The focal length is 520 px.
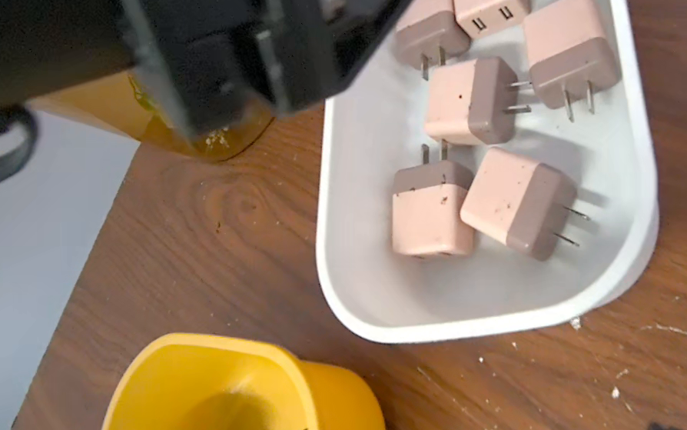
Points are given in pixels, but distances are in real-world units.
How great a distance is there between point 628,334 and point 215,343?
0.682 feet

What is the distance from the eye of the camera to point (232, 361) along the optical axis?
339 mm

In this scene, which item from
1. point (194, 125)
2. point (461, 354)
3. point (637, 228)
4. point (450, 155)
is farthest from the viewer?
point (450, 155)

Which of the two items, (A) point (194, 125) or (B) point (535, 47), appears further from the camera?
(B) point (535, 47)

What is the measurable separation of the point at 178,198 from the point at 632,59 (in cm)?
40.7

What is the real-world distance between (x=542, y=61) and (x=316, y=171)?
188mm

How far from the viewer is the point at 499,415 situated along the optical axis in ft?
0.831

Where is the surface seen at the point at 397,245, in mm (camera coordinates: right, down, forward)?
(32, 15, 285)

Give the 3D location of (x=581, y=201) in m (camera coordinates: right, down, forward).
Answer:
(0.124, -0.006, 0.249)

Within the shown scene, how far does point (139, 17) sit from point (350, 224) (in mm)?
184

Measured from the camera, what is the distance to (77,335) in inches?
21.35

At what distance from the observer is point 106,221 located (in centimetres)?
57.6

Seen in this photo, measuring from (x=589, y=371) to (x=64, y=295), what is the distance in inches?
21.03

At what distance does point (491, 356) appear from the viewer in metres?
0.264

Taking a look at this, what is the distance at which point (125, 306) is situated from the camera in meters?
0.506

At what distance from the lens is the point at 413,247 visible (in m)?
0.279

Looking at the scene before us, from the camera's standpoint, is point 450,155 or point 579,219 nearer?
point 579,219

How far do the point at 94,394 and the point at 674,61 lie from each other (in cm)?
49.1

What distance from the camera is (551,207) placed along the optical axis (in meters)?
0.236

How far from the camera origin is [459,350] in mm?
278

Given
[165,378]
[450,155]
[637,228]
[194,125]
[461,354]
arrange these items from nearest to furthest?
[194,125], [637,228], [461,354], [450,155], [165,378]

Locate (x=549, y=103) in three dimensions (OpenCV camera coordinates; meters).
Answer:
(0.113, -0.057, 0.261)

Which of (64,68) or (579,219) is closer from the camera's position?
(64,68)
